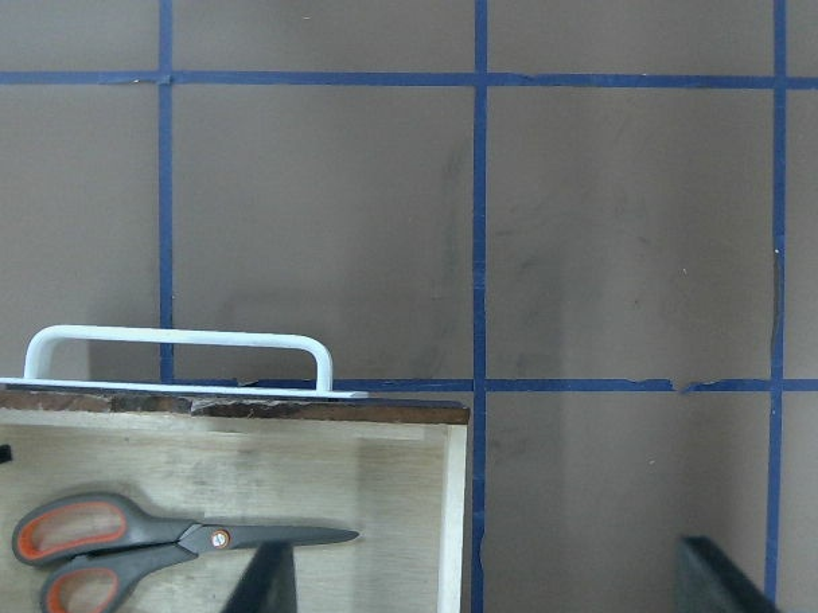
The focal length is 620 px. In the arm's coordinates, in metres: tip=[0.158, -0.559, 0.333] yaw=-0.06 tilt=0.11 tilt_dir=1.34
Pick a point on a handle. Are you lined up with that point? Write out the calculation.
Handle: pixel (67, 527)
Spot straight below the gripper: (451, 440)
Error right in the picture: about -0.225 m
Error up in the picture: about -0.055 m
Picture right, in the arm's axes = (cos(yaw), sin(yaw)) = (cos(-0.06), sin(-0.06)) = (0.998, -0.060)
Picture up, in the arm's axes = (-sin(yaw), cos(yaw)) = (0.060, 0.998)
Move = error right * picture right + error up * picture up = -0.225 * (0.998, -0.060) + (-0.055) * (0.060, 0.998) = (-0.228, -0.041) m
New position = tip + move = (0.158, -0.559) + (-0.228, -0.041) = (-0.070, -0.600) m
Length of the move = sqrt((-0.228)^2 + (-0.041)^2) = 0.232 m
Lined up (within 0.02 m)? 0.232 >= 0.02, so no
